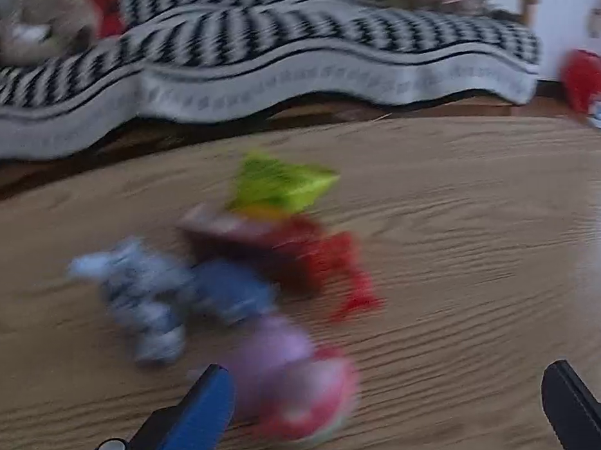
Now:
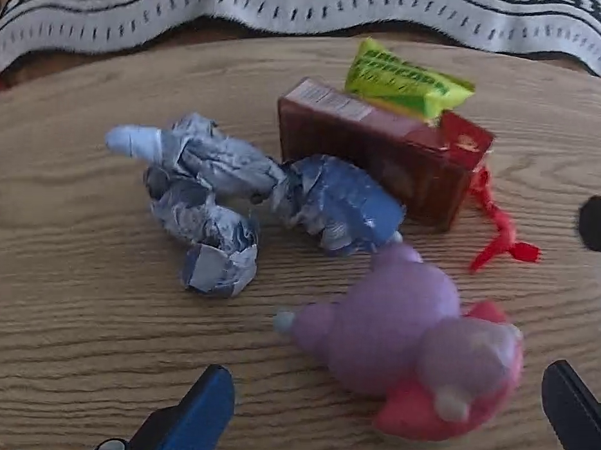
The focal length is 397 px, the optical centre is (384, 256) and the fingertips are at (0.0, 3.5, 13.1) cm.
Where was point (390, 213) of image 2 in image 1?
[264, 293]
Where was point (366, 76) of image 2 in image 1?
[247, 185]
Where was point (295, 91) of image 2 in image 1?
[190, 214]
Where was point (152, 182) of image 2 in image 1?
[105, 292]
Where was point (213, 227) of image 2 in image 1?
[149, 319]
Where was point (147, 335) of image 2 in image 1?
[117, 397]
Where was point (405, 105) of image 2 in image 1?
[276, 204]
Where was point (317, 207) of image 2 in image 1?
[212, 298]
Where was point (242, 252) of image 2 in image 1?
[170, 333]
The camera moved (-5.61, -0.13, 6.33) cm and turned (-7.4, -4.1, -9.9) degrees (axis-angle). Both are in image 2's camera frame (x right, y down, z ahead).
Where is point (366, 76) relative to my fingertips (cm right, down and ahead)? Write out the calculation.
Match in image 1: (247, 185)
Lens distortion: too large to triangulate
Estimated depth ≈ 20.2 cm
Right of the camera ≈ -1.0 cm
Down from the camera ≈ -9.9 cm
From the fingertips = (right, down, depth) - fingertips = (-1.0, -9.9, 20.2) - (0.0, 3.5, 13.1) = (-1.0, -13.4, 7.1) cm
Between the fingers? no
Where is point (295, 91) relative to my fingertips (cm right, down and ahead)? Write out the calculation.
Match in image 1: (190, 214)
Lens distortion: too large to triangulate
Estimated depth ≈ 15.9 cm
Right of the camera ≈ -3.9 cm
Down from the camera ≈ -7.2 cm
From the fingertips = (right, down, depth) - fingertips = (-3.9, -7.2, 15.9) - (0.0, 3.5, 13.1) = (-3.9, -10.7, 2.8) cm
Between the fingers? no
